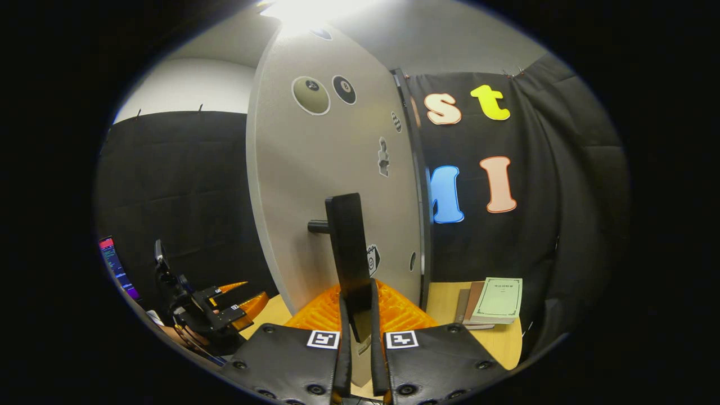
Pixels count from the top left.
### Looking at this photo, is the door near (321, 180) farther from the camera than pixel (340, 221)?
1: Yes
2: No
1

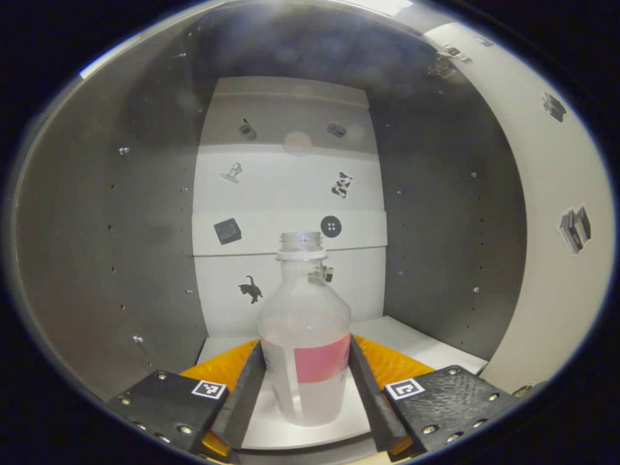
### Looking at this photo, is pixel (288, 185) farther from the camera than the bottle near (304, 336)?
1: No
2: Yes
2

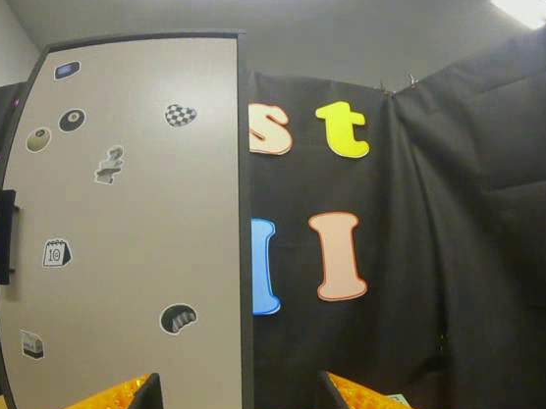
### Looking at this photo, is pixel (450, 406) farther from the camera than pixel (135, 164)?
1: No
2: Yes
2

